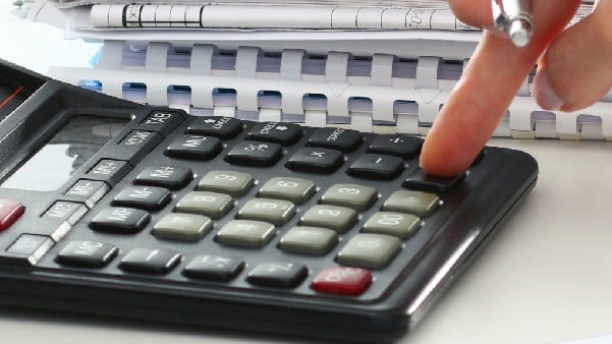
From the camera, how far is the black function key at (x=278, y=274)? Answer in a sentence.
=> As far as I can tell, the black function key at (x=278, y=274) is 59.8 cm from the camera.
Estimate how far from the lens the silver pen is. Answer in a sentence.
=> The z-distance from the camera to the silver pen is 60.5 cm.
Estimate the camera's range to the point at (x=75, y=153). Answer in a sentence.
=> From where the picture was taken, the point at (x=75, y=153) is about 69.2 cm away.
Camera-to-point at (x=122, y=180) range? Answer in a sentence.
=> In this image, the depth of the point at (x=122, y=180) is roughly 66.7 cm.
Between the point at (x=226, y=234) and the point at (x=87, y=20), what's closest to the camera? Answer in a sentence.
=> Out of the point at (x=226, y=234) and the point at (x=87, y=20), closest to the camera is the point at (x=226, y=234).
